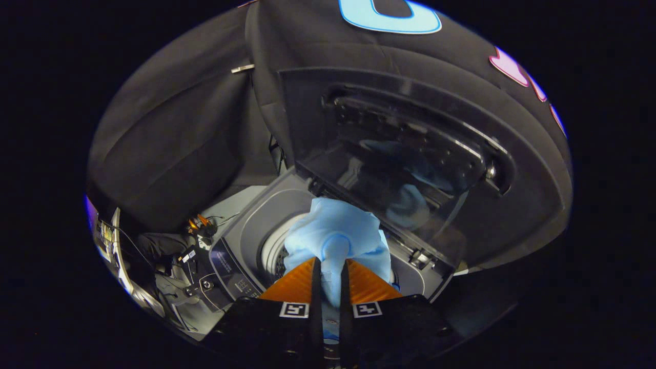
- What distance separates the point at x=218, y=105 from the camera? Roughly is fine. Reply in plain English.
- Somewhere near 22 in.
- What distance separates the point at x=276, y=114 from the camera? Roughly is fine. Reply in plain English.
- Somewhere near 28 in.
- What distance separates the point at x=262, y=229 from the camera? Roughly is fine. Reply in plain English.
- Somewhere near 12 in.
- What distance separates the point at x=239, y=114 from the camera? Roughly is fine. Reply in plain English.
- Somewhere near 27 in.
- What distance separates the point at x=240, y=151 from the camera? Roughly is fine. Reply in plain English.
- Somewhere near 33 in.
